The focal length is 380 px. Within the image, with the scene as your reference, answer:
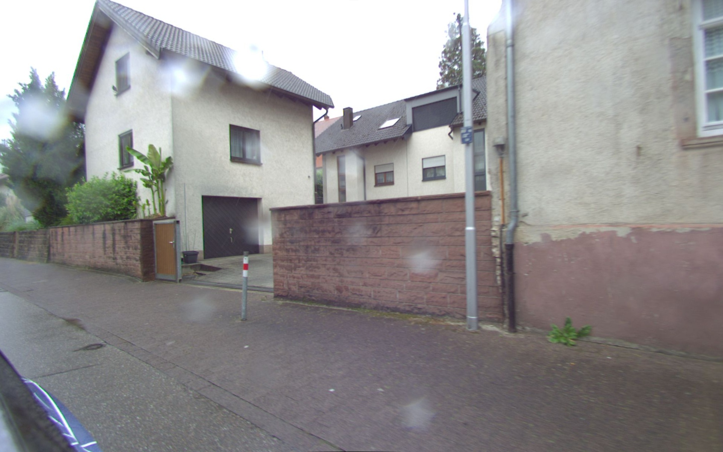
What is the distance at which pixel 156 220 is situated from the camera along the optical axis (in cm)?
1206

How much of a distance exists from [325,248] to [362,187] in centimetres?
1798

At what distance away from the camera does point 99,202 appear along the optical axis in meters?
12.7

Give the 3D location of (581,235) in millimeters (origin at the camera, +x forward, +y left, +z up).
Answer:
(4086, -2456, -118)

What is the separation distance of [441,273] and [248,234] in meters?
10.6

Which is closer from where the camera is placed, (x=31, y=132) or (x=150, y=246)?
(x=150, y=246)

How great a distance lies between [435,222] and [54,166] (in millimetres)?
17926

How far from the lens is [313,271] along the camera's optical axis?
21.6 feet

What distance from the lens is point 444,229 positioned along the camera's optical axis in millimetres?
5168

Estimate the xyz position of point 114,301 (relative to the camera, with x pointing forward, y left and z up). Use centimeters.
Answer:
(794, 511, -159)

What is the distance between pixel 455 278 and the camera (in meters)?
5.10

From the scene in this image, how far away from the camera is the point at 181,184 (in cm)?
1198

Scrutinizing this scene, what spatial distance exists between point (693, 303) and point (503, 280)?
1760 millimetres

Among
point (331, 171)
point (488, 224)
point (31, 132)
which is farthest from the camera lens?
point (331, 171)

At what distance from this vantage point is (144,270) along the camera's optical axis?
10.4 metres

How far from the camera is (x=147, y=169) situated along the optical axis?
12167 millimetres

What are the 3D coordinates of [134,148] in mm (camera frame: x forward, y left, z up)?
(14511, 8532, 2842)

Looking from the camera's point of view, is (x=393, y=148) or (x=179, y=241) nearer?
(x=179, y=241)

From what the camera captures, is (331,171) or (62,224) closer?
(62,224)

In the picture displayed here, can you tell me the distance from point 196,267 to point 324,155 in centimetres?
1473

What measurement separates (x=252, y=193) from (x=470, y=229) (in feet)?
35.9

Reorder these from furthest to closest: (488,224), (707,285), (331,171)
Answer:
(331,171), (488,224), (707,285)

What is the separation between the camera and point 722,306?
11.0ft
